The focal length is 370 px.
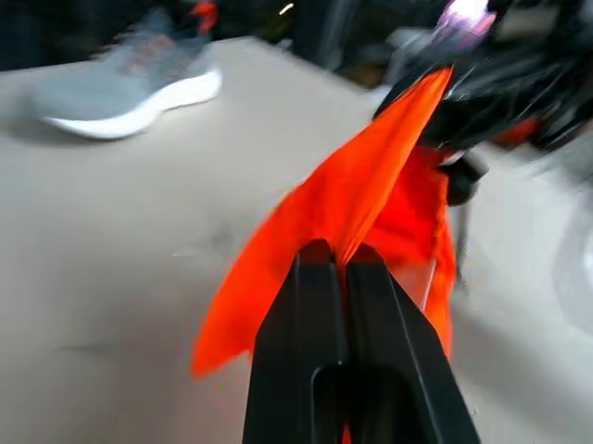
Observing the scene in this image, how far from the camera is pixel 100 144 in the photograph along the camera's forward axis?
397 millimetres

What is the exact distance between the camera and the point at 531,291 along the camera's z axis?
38.4cm

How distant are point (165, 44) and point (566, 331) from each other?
529 mm

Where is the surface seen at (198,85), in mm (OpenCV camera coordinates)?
(-127, -180, 480)

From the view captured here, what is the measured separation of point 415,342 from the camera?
62 millimetres

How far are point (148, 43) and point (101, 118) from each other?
0.382 feet

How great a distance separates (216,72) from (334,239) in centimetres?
50.5

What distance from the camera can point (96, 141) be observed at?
0.400 metres

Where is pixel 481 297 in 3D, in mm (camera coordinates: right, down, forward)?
(183, 74, 359)

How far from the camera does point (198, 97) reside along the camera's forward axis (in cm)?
49.1

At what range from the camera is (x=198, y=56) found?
47.1 cm

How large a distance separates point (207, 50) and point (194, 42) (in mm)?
26

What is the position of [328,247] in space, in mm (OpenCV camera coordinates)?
(8, 6, 85)

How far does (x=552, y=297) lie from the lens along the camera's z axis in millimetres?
386

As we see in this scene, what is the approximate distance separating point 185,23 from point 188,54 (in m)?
0.053

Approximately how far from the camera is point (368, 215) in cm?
8.6

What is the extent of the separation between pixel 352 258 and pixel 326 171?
4.0 centimetres

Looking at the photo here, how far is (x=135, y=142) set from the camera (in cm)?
41.6
